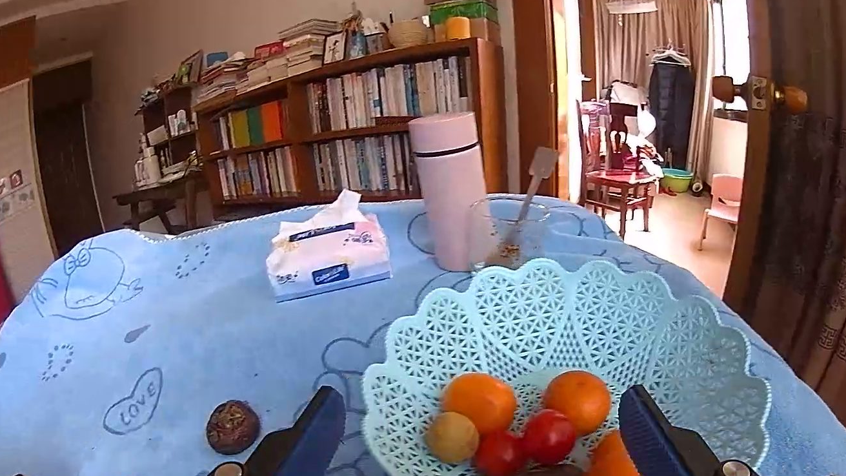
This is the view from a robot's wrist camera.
How far away from the viewer does the pale blue basket sit? No need to be exact.
11 inches
How far away from the viewer does the pink flask sit? No need to be exact.
14 inches
4 inches wide hole, the pink flask pass or not
(Y/N)
Y
Straight-line distance, the pink flask at (x=444, y=141) to the pale blue basket at (x=538, y=321)? No need to be exact.
7 inches
